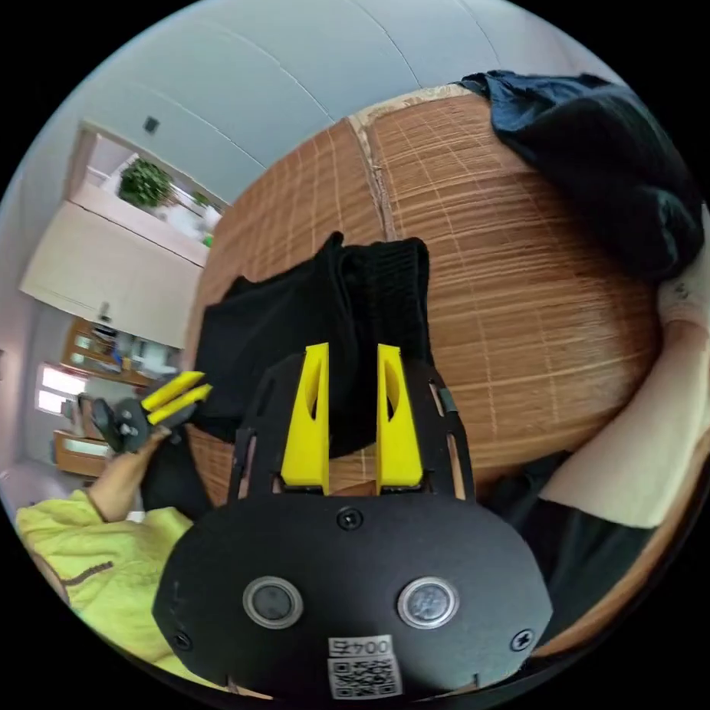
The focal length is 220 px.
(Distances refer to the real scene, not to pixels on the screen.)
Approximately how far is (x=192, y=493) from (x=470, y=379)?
0.710m

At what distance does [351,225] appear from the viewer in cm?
35.4

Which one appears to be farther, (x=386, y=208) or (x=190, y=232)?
(x=190, y=232)

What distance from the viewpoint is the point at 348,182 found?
400 millimetres

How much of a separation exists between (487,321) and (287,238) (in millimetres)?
465

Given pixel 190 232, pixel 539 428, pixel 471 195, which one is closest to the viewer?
pixel 539 428

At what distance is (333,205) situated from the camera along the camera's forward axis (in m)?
0.400

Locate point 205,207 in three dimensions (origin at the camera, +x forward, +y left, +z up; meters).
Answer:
(2.120, 2.059, 2.027)

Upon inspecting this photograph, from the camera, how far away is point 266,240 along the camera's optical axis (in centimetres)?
51.7

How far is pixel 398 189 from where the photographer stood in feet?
1.052

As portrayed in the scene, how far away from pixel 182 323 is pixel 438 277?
238.8cm

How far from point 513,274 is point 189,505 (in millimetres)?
836

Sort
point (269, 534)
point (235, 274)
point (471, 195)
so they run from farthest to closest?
point (235, 274) → point (471, 195) → point (269, 534)

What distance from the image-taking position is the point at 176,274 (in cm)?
168.3

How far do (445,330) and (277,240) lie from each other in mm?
470

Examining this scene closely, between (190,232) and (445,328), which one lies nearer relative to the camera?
(445,328)

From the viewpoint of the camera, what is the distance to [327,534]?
1.63 inches

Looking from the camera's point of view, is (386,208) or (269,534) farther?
(386,208)

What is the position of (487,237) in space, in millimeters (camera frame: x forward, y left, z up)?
(228, -174, 156)

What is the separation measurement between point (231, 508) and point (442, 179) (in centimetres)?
45.6

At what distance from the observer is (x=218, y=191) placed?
1.164 meters

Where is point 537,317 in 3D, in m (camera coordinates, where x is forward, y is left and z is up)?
(0.185, -0.202, 0.043)

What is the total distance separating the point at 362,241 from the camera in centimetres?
33.1
